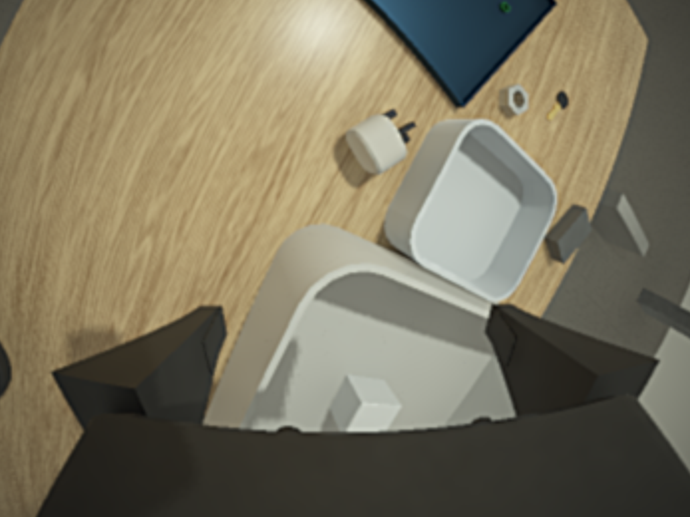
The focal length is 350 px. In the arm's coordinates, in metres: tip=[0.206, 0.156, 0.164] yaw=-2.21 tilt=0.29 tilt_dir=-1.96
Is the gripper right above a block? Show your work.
Block: at (567, 233)
Going straight down, the gripper lands at: (286, 219)
Offset right in the image ≈ 0.299 m
Offset up in the image ≈ -0.023 m
Image right, in the arm's axes = (cos(yaw), sin(yaw)) = (cos(-2.21), sin(-2.21)) = (-0.597, -0.803)
Image up, in the arm's axes = (-sin(yaw), cos(yaw)) = (0.803, -0.597)
Move = offset right * image right + offset up * image up = 0.299 * (-0.597, -0.803) + (-0.023) * (0.803, -0.597) = (-0.197, -0.226) m
New position = tip + move = (0.206, 0.156) + (-0.197, -0.226) = (0.009, -0.070) m
Length of the move = sqrt((-0.197)^2 + (-0.226)^2) = 0.300 m
Lined up (within 0.02 m)? 0.300 >= 0.02, so no
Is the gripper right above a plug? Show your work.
Plug: at (378, 142)
Going straight down, the gripper lands at: (286, 219)
Offset right in the image ≈ 0.056 m
Offset up in the image ≈ 0.058 m
Image right, in the arm's axes = (cos(yaw), sin(yaw)) = (cos(-2.21), sin(-2.21)) = (-0.597, -0.803)
Image up, in the arm's axes = (-sin(yaw), cos(yaw)) = (0.803, -0.597)
Move = offset right * image right + offset up * image up = 0.056 * (-0.597, -0.803) + 0.058 * (0.803, -0.597) = (0.013, -0.080) m
New position = tip + move = (0.206, 0.156) + (0.013, -0.080) = (0.219, 0.076) m
Length of the move = sqrt(0.013^2 + (-0.080)^2) = 0.081 m
Lined up (within 0.02 m)? 0.081 >= 0.02, so no
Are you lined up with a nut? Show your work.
Nut: at (517, 98)
Going straight down, the gripper lands at: (286, 219)
Offset right in the image ≈ 0.215 m
Offset up in the image ≈ 0.109 m
Image right, in the arm's axes = (cos(yaw), sin(yaw)) = (cos(-2.21), sin(-2.21)) = (-0.597, -0.803)
Image up, in the arm's axes = (-sin(yaw), cos(yaw)) = (0.803, -0.597)
Move = offset right * image right + offset up * image up = 0.215 * (-0.597, -0.803) + 0.109 * (0.803, -0.597) = (-0.041, -0.238) m
New position = tip + move = (0.206, 0.156) + (-0.041, -0.238) = (0.165, -0.082) m
Length of the move = sqrt((-0.041)^2 + (-0.238)^2) = 0.242 m
Lined up (within 0.02 m)? 0.242 >= 0.02, so no
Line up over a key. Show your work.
Key: at (559, 104)
Going straight down, the gripper lands at: (286, 219)
Offset right in the image ≈ 0.284 m
Offset up in the image ≈ 0.115 m
Image right, in the arm's axes = (cos(yaw), sin(yaw)) = (cos(-2.21), sin(-2.21)) = (-0.597, -0.803)
Image up, in the arm's axes = (-sin(yaw), cos(yaw)) = (0.803, -0.597)
Move = offset right * image right + offset up * image up = 0.284 * (-0.597, -0.803) + 0.115 * (0.803, -0.597) = (-0.077, -0.297) m
New position = tip + move = (0.206, 0.156) + (-0.077, -0.297) = (0.129, -0.141) m
Length of the move = sqrt((-0.077)^2 + (-0.297)^2) = 0.307 m
Lined up before moving (within 0.02 m)? 0.307 >= 0.02, so no
